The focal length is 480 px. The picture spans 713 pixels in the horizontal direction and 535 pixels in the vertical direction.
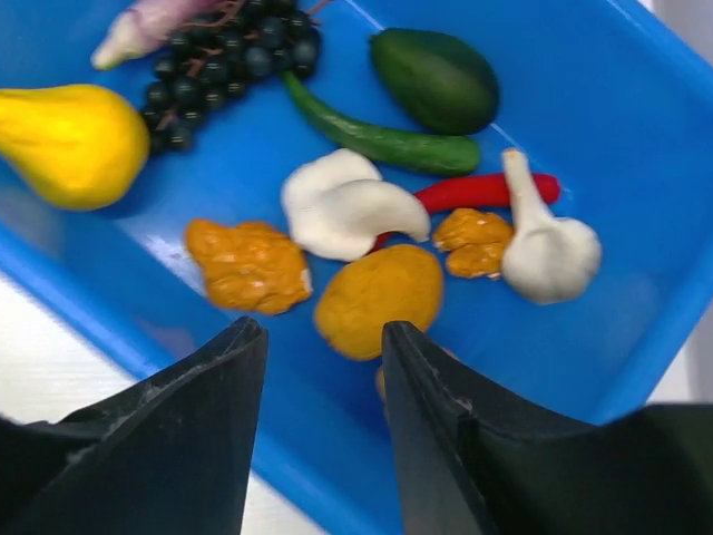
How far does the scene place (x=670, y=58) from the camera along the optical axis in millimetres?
264

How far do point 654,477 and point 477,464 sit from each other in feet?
0.096

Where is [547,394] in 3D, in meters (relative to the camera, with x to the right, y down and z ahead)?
(0.107, 0.072, 0.277)

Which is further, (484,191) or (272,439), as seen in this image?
(484,191)

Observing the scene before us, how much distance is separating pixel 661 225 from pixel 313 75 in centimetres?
24.6

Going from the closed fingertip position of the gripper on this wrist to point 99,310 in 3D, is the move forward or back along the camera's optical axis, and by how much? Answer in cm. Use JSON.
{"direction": "forward", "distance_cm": 4.6}

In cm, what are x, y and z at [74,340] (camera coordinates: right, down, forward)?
(-18.6, 4.8, 30.5)

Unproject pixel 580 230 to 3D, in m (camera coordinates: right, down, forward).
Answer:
(0.145, -0.024, 0.318)

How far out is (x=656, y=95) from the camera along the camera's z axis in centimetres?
28.2

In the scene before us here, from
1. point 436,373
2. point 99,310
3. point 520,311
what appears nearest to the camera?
point 436,373

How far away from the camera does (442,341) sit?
0.347m

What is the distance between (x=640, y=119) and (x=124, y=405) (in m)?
0.328

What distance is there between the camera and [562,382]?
276 millimetres

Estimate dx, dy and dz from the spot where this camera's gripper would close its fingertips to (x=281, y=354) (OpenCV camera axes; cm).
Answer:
(-4.1, 4.2, 17.6)

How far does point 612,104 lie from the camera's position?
0.996ft

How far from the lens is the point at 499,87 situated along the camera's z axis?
34.1cm

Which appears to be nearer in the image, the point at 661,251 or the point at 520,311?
the point at 661,251

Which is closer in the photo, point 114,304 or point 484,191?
point 114,304

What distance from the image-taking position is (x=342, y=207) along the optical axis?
1.004 ft

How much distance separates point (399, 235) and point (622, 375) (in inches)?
6.08

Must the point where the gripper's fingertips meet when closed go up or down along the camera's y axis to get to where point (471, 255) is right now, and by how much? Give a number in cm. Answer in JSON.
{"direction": "up", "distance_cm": 2.5}

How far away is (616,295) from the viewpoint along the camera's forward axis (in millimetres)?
290

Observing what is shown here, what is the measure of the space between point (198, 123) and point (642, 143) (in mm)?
288

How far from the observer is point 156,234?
1.037ft

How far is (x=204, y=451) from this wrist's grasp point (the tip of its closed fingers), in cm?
7.3

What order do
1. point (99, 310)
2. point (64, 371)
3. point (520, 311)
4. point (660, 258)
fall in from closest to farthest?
point (99, 310) < point (660, 258) < point (64, 371) < point (520, 311)

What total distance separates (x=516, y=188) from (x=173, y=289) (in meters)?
0.234
